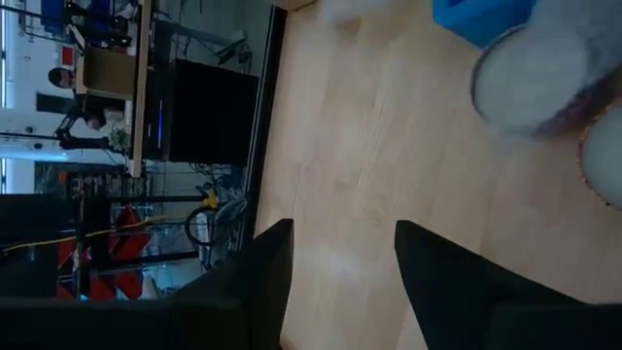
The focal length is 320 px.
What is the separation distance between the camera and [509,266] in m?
0.200

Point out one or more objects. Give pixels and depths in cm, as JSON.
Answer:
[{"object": "mug", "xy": [544, 79], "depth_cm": 16.3}]

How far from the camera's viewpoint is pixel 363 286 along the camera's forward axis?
302mm

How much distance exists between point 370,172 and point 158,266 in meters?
2.292

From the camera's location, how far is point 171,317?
34 millimetres

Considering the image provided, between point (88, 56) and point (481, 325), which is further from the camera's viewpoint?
point (88, 56)

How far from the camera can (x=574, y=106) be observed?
0.156 metres

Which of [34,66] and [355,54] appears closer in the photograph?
[355,54]

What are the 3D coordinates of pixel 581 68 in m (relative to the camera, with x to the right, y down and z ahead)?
(0.130, -0.053, 0.151)

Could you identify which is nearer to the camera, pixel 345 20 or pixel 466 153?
pixel 466 153

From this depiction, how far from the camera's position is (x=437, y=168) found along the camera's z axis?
0.245m

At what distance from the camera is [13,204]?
1.292 m

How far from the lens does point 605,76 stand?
0.486ft

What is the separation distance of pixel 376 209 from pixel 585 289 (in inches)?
6.18

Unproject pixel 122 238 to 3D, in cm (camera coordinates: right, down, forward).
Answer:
(-125.6, 39.9, 205.7)

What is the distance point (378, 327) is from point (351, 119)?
203mm

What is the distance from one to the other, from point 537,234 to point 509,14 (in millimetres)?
132

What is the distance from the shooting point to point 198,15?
2.637 metres
